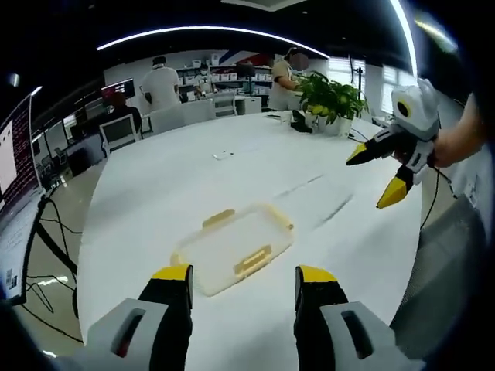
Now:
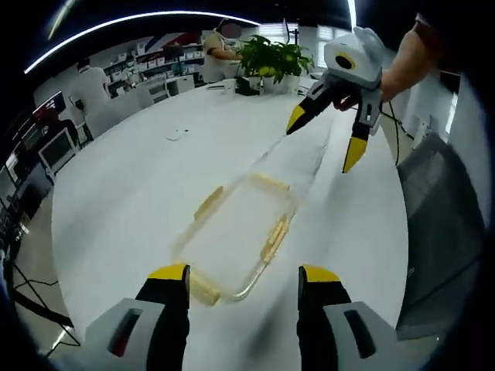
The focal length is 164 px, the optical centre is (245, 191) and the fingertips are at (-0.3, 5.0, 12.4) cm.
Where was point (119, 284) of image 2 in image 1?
[130, 256]
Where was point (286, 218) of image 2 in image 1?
[270, 249]
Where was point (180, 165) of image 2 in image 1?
[214, 182]
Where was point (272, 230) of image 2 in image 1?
[252, 254]
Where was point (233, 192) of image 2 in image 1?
[245, 217]
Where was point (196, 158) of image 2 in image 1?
[229, 180]
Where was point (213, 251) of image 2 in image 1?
[206, 255]
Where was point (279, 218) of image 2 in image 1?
[262, 247]
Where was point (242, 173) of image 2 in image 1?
[258, 202]
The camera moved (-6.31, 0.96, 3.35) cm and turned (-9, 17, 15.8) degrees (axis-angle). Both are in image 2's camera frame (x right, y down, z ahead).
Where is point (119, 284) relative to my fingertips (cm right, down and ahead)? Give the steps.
Match in image 1: (130, 256)
Lens distortion: too large to triangulate
Estimated depth ≈ 14.7 cm
Right of the camera ≈ -17.3 cm
Down from the camera ≈ 12.8 cm
Offset = (right, down, depth) - fingertips = (-17.3, 12.8, 14.7) - (-0.3, 5.0, 12.4) = (-17.0, 7.8, 2.3) cm
Between the fingers? no
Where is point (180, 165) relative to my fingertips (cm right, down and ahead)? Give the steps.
Match in image 1: (214, 182)
Lens distortion: too large to triangulate
Estimated depth ≈ 31.5 cm
Right of the camera ≈ -13.2 cm
Down from the camera ≈ -5.5 cm
Offset = (right, down, depth) - fingertips = (-13.2, -5.5, 31.5) - (-0.3, 5.0, 12.4) = (-12.9, -10.5, 19.1) cm
Between the fingers? no
